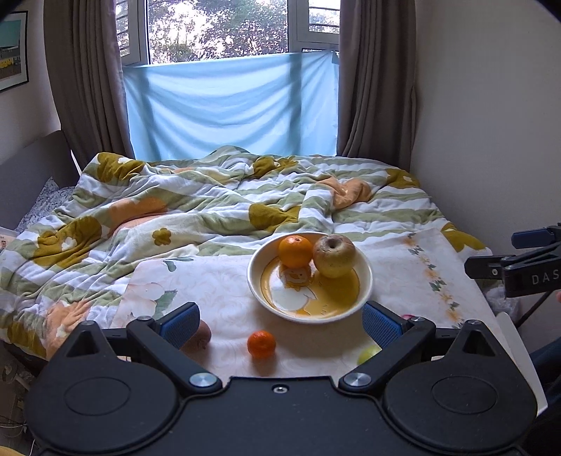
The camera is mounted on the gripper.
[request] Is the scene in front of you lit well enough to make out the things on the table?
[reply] Yes, bright and clear
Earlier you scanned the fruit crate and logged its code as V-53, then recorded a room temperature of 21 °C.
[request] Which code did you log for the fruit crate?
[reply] V-53
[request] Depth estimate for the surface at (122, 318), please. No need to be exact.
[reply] 358 mm.
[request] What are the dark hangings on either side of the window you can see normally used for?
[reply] They are curtains, used to block light and give privacy.
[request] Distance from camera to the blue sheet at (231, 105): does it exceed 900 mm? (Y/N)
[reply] Y.
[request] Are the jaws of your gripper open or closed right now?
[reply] Open
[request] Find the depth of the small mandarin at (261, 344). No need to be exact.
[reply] 309 mm.
